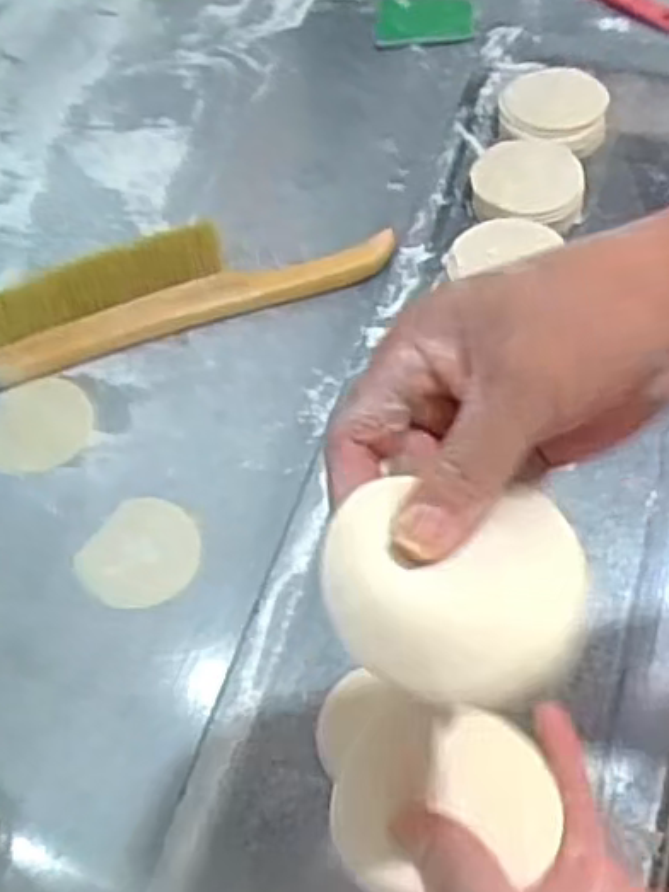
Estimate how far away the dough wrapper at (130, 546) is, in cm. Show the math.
Edge pixels: (73, 559), (202, 558)
Physical size ≈ 8.8 cm
Size in the image = √((202 - 73)² + (559 - 558)²) = 129 px
Focal length ≈ 1010 px
Depth = focal length × physical size / size in the image = 1010 × 8.8 / 129 = 68.9 cm
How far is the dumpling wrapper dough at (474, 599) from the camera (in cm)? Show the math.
Edge pixels: (320, 587), (590, 587)
Physical size ≈ 8.5 cm
Size in the image = 590 - 320 = 270 px
Depth = focal length × physical size / size in the image = 1010 × 8.5 / 270 = 31.8 cm
